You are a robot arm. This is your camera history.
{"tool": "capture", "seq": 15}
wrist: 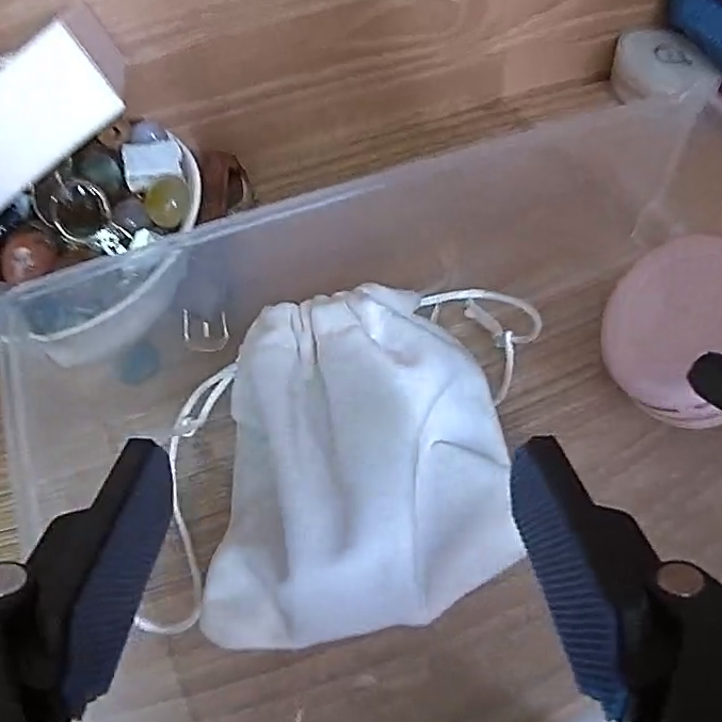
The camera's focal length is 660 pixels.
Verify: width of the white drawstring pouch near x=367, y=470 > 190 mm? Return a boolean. False
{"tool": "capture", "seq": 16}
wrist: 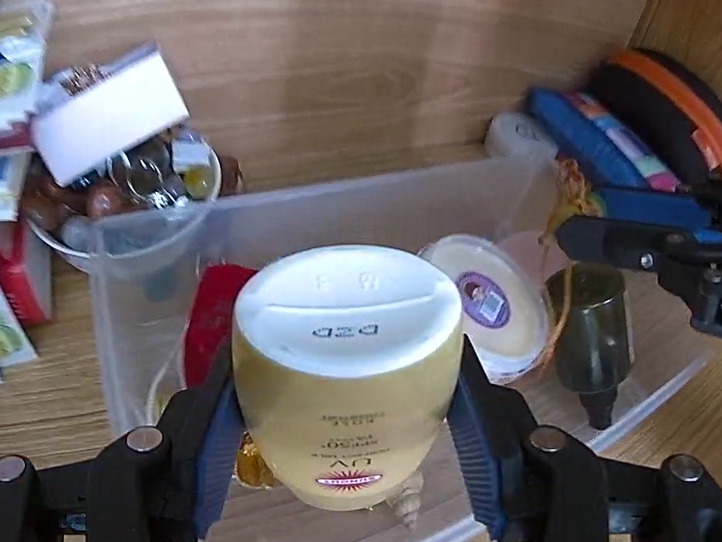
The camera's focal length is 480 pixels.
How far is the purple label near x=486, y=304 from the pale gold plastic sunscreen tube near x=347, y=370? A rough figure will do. Approximately 121 mm.
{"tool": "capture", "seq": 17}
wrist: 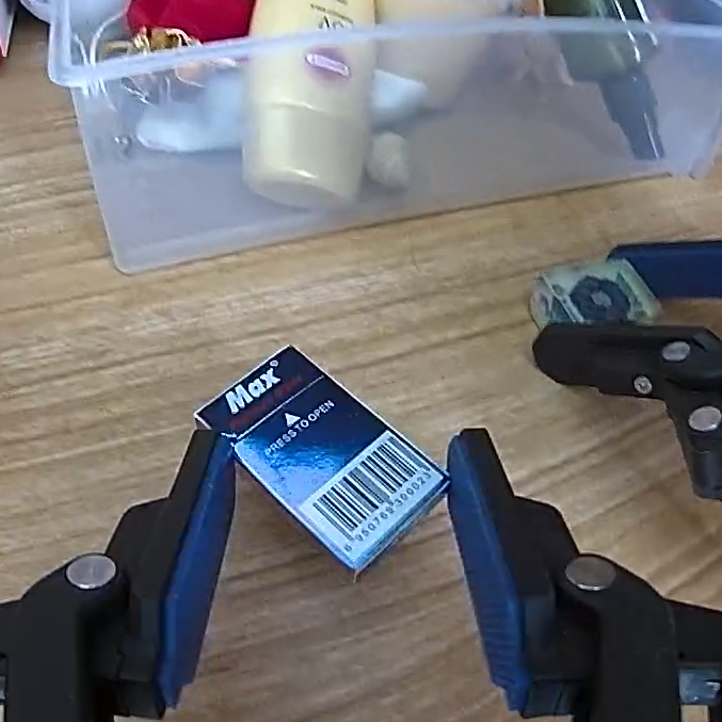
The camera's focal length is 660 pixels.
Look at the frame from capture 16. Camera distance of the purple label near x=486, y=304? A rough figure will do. Approximately 192 mm.
